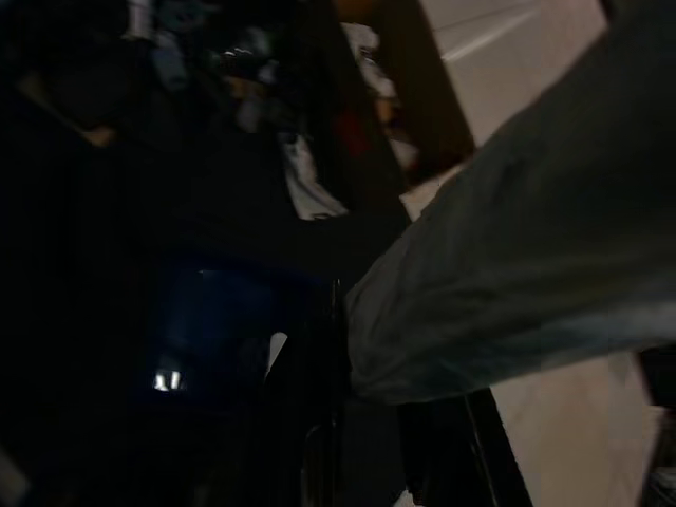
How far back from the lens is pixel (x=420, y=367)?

It's 6.3cm away.

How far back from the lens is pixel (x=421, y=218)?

It's 7.1cm away.

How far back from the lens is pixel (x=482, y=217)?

It's 5.4cm away.

